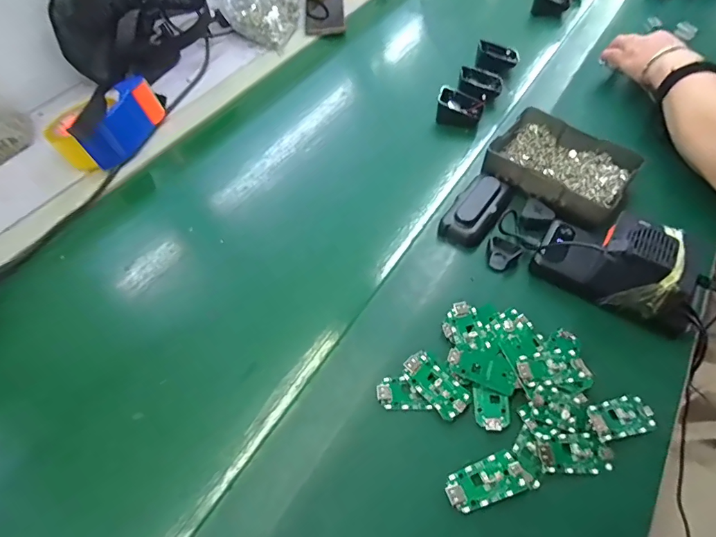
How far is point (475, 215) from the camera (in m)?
0.48
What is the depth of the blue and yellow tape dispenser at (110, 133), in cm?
60.2
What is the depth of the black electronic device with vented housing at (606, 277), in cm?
41.1
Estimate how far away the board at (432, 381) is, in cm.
38.1
